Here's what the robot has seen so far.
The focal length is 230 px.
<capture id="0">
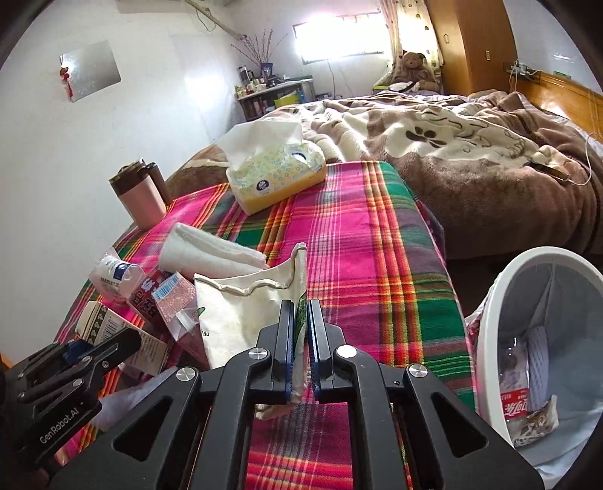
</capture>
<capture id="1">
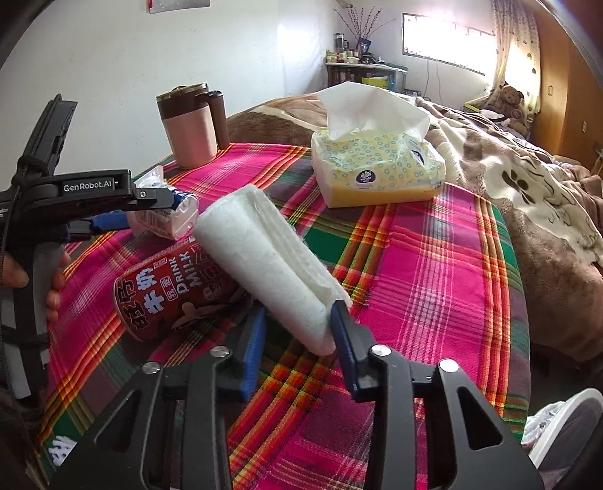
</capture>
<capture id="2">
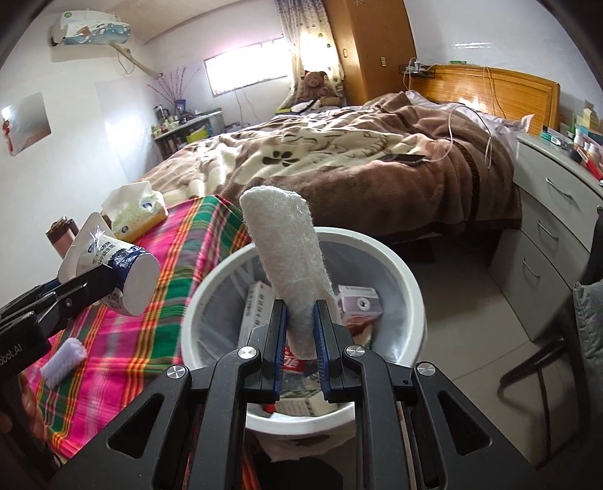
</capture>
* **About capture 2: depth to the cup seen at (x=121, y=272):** 11.3cm
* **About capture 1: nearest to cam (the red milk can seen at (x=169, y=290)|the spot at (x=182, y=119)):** The red milk can seen at (x=169, y=290)
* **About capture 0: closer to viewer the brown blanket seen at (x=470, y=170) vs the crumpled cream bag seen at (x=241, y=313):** The crumpled cream bag
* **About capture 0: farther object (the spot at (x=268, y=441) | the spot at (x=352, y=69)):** The spot at (x=352, y=69)
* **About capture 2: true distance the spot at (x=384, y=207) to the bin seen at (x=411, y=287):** 38.7cm
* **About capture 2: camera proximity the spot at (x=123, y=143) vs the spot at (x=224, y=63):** The spot at (x=123, y=143)
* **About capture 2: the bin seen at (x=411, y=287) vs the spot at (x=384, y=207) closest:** The bin seen at (x=411, y=287)
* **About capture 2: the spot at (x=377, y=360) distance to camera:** 7.2cm
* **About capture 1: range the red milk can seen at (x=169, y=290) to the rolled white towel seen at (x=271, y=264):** 6.1cm
